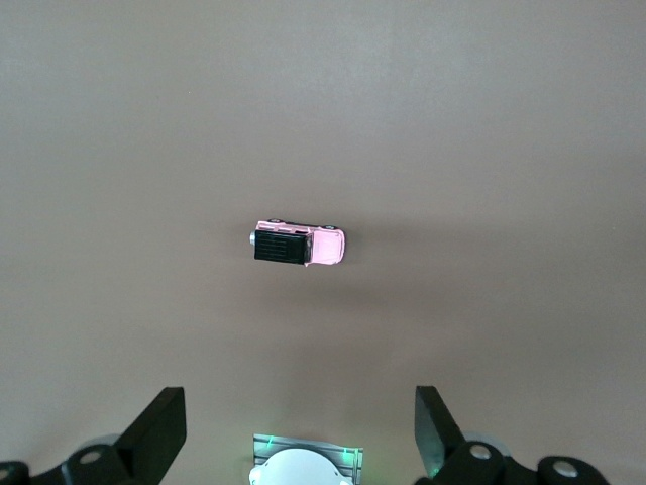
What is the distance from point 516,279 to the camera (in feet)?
1.844

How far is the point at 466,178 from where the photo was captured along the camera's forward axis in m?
0.530

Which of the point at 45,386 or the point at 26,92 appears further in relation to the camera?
the point at 45,386

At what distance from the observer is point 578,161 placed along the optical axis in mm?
508

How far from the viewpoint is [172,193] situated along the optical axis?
584 mm

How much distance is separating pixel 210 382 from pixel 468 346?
43.5 cm

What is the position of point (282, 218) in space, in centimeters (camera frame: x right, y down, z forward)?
(-6.5, -4.1, 57.6)

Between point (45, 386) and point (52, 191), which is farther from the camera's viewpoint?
point (45, 386)

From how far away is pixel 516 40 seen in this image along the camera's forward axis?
47.7 cm

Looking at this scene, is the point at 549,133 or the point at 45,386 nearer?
the point at 549,133

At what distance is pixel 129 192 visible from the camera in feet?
1.941

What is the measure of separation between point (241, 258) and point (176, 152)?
0.182 meters

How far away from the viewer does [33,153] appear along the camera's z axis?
0.591m

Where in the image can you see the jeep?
(297, 247)

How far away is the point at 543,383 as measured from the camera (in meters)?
0.604

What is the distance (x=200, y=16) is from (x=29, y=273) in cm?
50.3

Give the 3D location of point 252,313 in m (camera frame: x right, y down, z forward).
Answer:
(-0.117, 0.107, 0.627)

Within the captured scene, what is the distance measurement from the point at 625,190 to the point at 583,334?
0.215 metres
